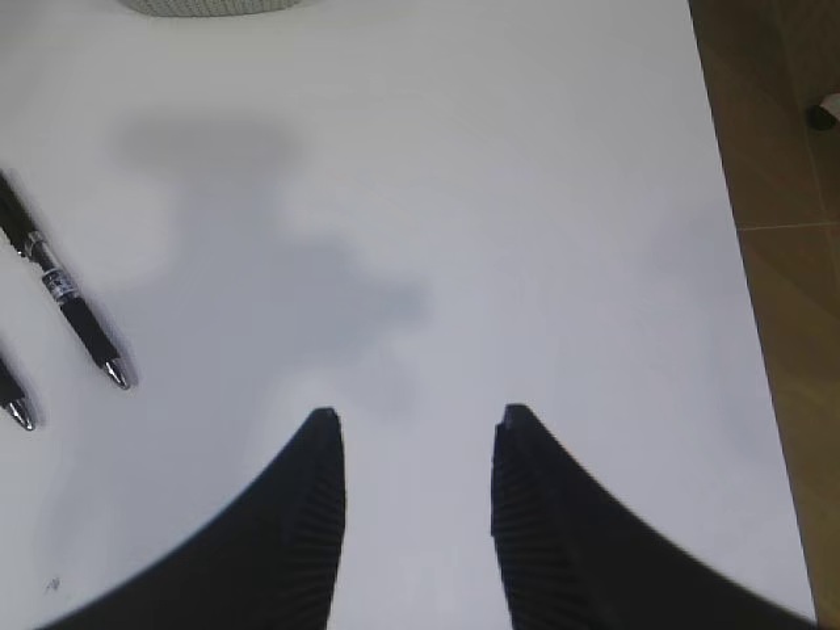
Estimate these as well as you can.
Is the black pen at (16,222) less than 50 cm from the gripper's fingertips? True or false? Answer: true
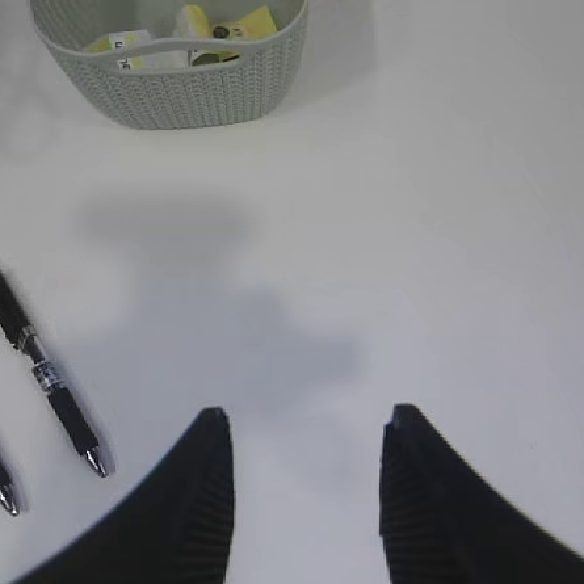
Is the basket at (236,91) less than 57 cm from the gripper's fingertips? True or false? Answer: true
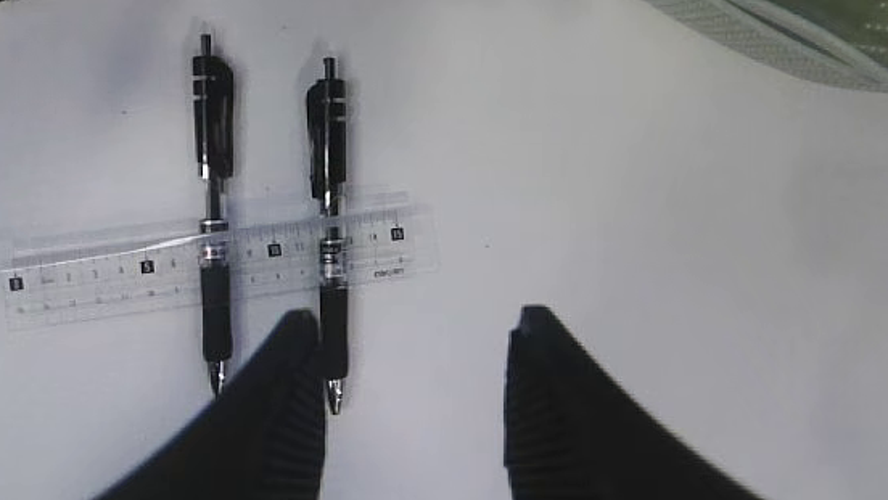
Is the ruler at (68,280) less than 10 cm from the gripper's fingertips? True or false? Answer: false
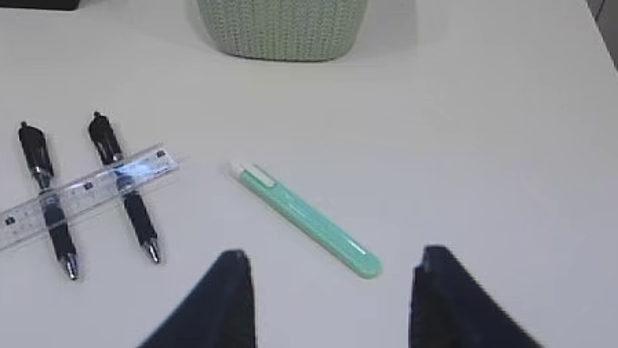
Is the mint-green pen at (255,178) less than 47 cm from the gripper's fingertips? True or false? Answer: true
